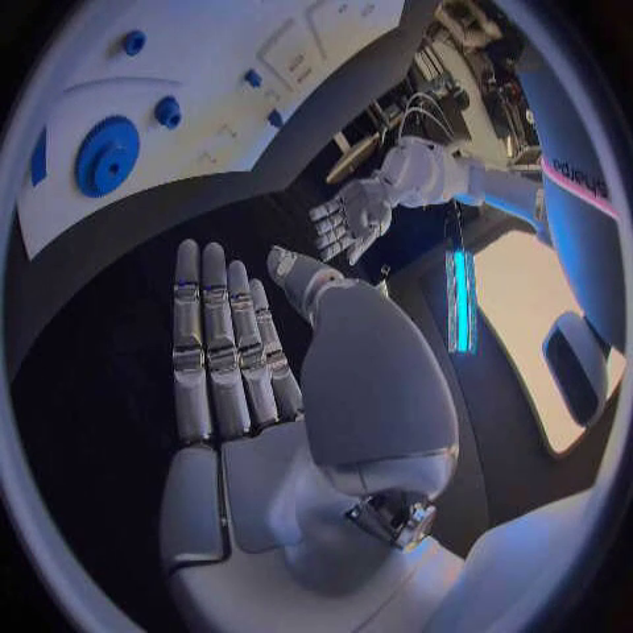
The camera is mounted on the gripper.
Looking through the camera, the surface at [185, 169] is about 0.168 meters away.
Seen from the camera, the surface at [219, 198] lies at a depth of 0.332 meters.
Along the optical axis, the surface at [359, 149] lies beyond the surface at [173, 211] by 1.029 meters.
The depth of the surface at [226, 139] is 0.188 meters.
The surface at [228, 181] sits 0.310 meters from the camera.
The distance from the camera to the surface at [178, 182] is 0.190 meters.
